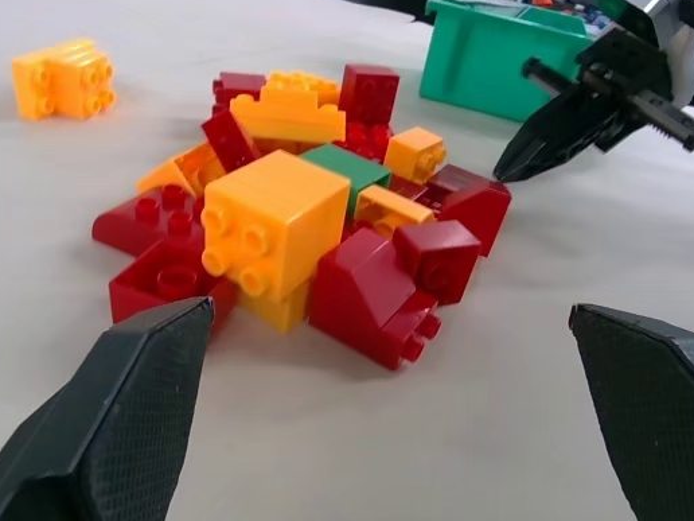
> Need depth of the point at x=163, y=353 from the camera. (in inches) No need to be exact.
I'd say 3 in.
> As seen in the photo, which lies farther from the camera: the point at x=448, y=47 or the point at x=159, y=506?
The point at x=448, y=47 is the farther one.
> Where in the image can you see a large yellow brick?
x=272, y=225
